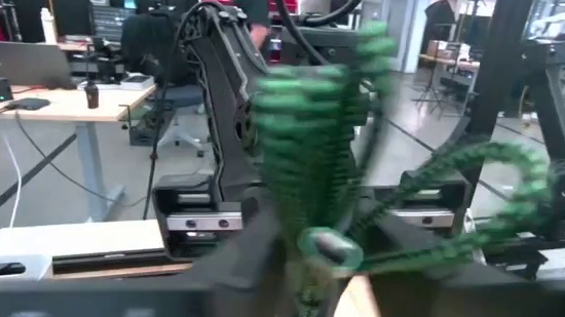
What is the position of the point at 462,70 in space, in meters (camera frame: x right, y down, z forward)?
(2.559, -1.255, 4.607)

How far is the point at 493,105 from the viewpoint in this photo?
461 mm

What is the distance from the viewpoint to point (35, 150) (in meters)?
2.754

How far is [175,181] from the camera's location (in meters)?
0.214

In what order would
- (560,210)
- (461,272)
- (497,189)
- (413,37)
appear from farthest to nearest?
(413,37)
(497,189)
(560,210)
(461,272)

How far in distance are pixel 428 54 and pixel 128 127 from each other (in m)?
4.604

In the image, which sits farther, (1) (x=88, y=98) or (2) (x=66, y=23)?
(2) (x=66, y=23)

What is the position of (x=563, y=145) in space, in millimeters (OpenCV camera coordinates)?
(527, -25, 600)

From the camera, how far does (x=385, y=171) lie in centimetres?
288.8

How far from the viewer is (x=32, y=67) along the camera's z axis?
5.745ft

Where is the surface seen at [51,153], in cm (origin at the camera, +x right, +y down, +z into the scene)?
(-183.0, -4.1, 268.0)

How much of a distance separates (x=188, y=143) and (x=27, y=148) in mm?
1281

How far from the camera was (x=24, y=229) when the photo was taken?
0.576 meters

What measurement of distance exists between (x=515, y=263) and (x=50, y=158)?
2994 mm

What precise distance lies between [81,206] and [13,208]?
0.373 meters

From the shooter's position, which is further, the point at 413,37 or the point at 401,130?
the point at 413,37

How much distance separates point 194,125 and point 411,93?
3.425 metres

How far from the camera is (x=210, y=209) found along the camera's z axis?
0.213 metres

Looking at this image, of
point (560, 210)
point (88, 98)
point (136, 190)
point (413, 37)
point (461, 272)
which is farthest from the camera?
point (413, 37)

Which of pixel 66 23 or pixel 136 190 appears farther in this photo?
pixel 66 23

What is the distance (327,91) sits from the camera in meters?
0.081

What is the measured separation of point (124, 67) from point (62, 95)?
1.613 feet

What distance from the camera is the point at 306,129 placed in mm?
83
